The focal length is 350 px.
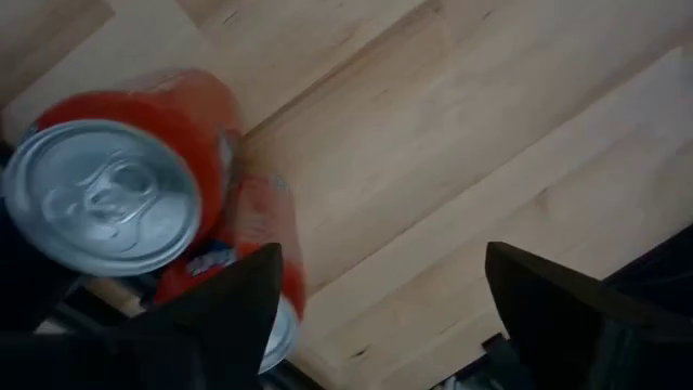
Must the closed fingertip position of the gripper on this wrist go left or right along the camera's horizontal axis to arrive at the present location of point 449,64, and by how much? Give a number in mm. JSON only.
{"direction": "right", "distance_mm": 58}

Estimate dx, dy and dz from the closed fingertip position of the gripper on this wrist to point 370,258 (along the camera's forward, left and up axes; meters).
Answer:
(0.183, -0.008, -0.031)

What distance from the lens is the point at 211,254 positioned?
0.139 meters

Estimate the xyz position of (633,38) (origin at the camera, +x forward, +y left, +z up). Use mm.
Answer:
(257, -211, 118)

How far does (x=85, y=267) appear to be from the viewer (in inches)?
4.71

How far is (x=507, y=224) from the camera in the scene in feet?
1.009

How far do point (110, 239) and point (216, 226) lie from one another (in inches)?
1.65

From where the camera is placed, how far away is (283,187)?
23.1cm

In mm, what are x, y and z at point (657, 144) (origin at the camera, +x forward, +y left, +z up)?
(305, -271, 47)

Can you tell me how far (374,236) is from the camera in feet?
0.931

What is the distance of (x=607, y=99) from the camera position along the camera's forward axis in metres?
0.274

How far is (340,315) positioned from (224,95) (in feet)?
0.681

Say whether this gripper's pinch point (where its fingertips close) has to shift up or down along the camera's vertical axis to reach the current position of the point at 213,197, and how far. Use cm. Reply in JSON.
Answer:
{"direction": "up", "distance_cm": 1.9}

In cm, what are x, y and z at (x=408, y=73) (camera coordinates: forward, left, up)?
(23.3, -4.0, 8.4)

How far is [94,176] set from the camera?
0.109 meters

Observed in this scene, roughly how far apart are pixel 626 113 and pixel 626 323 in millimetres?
301

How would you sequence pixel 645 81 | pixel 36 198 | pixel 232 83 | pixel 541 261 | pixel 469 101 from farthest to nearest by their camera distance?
1. pixel 645 81
2. pixel 469 101
3. pixel 232 83
4. pixel 36 198
5. pixel 541 261

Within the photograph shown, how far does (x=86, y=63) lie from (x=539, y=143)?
31.3 cm

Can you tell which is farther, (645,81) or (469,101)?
(645,81)

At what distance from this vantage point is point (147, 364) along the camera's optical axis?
1.87 inches

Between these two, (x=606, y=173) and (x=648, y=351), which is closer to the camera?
(x=648, y=351)

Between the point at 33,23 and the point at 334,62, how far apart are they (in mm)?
160

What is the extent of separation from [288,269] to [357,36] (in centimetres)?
15.0

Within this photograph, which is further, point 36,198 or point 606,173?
point 606,173

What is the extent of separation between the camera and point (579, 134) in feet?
0.928

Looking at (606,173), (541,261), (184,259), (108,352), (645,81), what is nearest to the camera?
(108,352)

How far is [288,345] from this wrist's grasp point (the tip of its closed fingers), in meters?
0.069
